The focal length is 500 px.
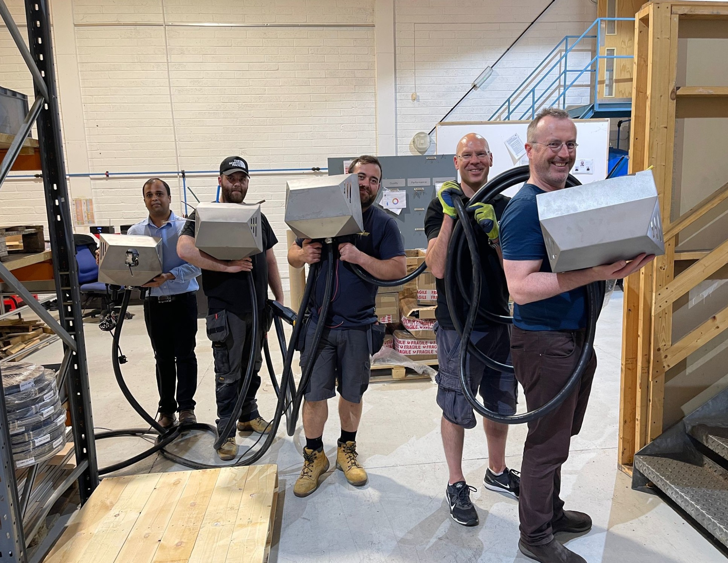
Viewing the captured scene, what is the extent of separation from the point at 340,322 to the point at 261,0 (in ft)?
19.0

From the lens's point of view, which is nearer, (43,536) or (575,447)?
(43,536)

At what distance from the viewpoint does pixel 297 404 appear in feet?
7.59

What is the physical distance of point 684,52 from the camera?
85.0 inches

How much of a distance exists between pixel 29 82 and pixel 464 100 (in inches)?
225

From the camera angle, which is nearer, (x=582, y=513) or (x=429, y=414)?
(x=582, y=513)

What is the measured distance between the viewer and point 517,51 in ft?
22.7

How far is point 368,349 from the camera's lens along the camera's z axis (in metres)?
2.30

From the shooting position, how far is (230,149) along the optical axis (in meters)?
6.73

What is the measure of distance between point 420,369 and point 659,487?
1.82m

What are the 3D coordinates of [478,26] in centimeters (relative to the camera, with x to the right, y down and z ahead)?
(156, -348, 683)

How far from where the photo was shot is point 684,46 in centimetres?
216

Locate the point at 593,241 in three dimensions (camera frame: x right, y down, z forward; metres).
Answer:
(0.63, -0.11, 1.38)

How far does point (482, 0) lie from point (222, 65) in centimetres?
360

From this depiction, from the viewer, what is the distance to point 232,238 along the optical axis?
7.00ft

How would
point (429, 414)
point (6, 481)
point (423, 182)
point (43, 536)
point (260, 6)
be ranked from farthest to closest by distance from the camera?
point (260, 6)
point (423, 182)
point (429, 414)
point (43, 536)
point (6, 481)

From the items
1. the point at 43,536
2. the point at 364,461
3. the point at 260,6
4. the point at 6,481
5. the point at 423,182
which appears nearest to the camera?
the point at 6,481

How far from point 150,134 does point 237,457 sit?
5.30 meters

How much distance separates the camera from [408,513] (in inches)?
84.9

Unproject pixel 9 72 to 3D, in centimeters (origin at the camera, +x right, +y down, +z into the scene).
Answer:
(-445, -262, 628)

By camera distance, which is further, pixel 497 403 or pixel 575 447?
pixel 575 447

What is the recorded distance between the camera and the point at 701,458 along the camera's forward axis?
7.38 ft

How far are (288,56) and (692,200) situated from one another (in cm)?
564
